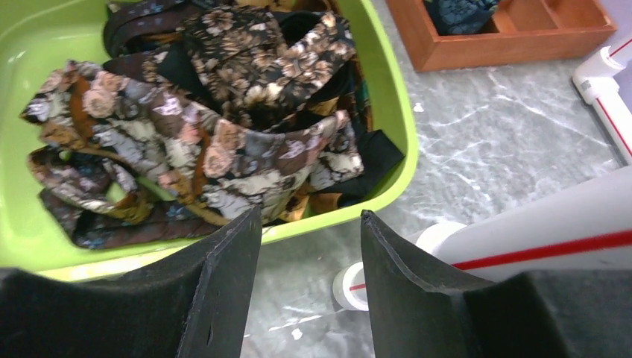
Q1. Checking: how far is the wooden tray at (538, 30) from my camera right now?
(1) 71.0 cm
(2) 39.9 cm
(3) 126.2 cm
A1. 2

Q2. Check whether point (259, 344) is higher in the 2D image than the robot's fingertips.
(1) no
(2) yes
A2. 1

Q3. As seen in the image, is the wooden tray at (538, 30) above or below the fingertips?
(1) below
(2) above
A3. 2

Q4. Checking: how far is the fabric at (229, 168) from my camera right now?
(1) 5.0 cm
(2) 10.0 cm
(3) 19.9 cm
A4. 3

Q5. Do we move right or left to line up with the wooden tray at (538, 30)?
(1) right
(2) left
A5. 1

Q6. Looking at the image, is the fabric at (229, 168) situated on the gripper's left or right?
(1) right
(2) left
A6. 2

